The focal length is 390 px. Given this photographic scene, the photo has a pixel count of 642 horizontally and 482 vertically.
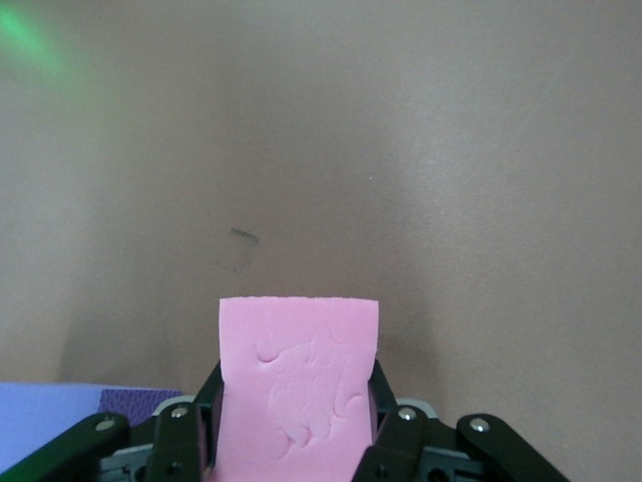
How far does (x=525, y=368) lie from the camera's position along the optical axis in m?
0.176

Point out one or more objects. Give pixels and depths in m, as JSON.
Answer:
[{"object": "pink block", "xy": [298, 366], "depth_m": 0.139}]

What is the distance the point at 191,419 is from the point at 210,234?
0.138 metres

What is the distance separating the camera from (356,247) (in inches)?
8.38

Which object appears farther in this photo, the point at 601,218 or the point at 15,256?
the point at 15,256

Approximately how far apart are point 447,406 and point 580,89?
0.620 feet

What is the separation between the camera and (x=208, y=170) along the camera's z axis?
252 mm

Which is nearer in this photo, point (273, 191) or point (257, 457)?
point (257, 457)

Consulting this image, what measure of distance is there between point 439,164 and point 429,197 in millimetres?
22

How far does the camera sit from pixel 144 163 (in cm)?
26.5

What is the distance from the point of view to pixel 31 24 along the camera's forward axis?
0.349 metres

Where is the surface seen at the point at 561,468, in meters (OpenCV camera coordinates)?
(0.098, 0.093, 0.160)

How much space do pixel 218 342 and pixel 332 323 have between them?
96mm

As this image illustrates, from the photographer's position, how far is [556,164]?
206 mm

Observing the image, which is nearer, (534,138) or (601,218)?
(601,218)

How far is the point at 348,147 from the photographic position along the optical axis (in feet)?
0.776

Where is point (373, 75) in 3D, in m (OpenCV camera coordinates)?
(0.032, -0.110, 0.251)

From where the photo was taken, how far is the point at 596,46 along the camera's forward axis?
22.6cm
